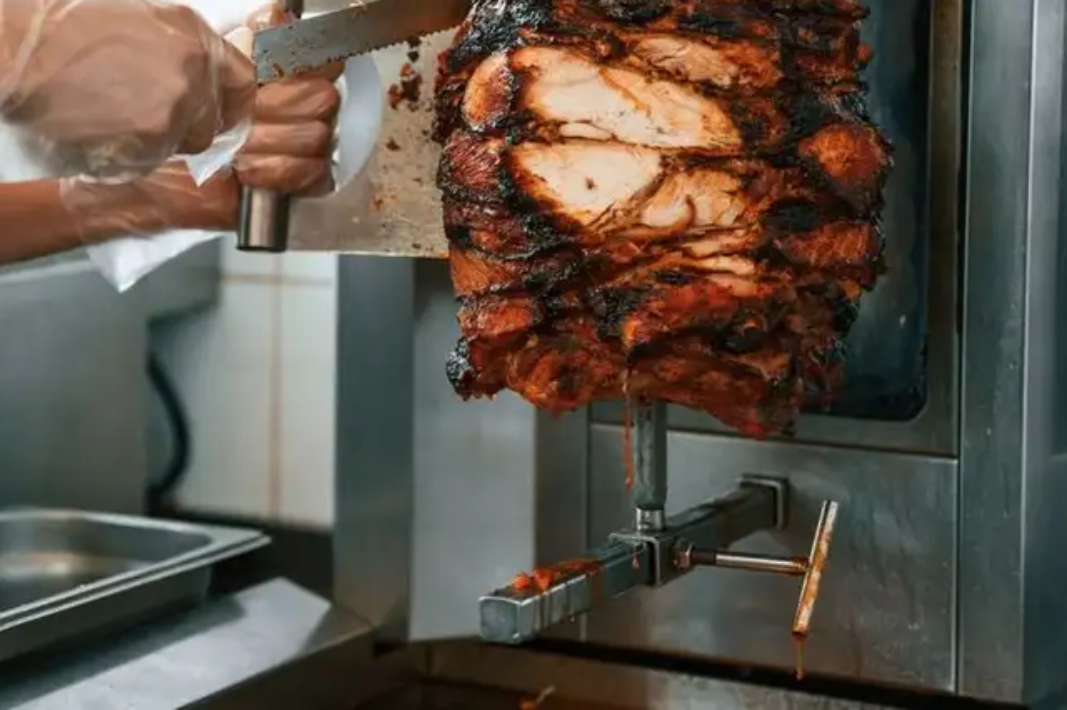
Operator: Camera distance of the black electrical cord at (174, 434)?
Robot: about 174.5 cm
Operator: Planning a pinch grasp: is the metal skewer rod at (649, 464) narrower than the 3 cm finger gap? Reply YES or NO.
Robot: YES
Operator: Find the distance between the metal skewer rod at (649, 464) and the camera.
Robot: about 122.6 cm
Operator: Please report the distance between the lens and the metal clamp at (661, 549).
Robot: about 120.2 cm
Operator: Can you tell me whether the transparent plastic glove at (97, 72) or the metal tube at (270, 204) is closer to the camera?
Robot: the transparent plastic glove
